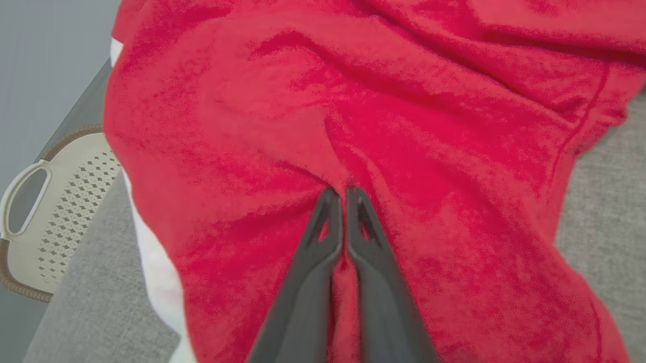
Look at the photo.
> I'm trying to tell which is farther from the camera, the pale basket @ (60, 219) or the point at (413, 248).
the pale basket @ (60, 219)
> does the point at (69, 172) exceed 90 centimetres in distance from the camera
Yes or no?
no
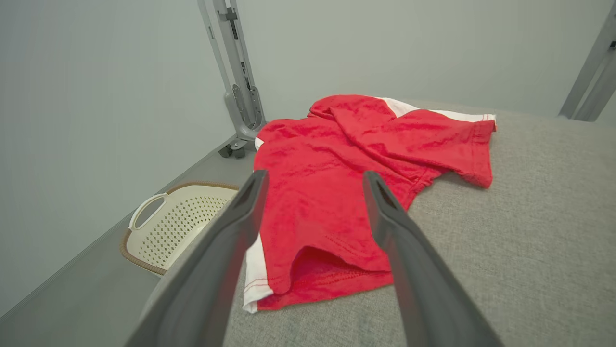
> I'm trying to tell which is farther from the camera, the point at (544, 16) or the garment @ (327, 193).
the point at (544, 16)
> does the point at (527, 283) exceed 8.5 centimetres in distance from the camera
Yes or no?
yes
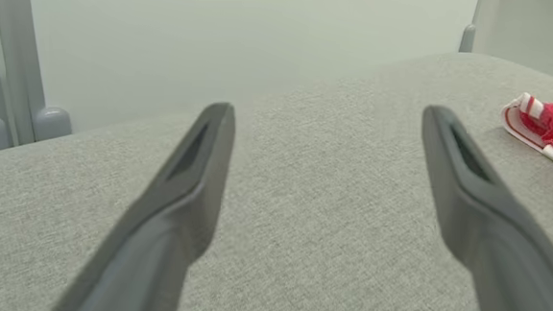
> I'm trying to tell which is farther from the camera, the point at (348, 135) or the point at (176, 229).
the point at (348, 135)
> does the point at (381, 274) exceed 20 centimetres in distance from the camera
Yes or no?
yes
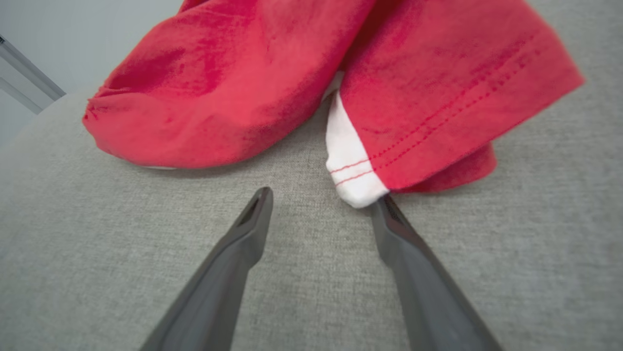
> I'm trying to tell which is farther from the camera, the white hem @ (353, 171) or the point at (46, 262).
the point at (46, 262)
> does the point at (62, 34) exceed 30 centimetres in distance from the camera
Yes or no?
yes
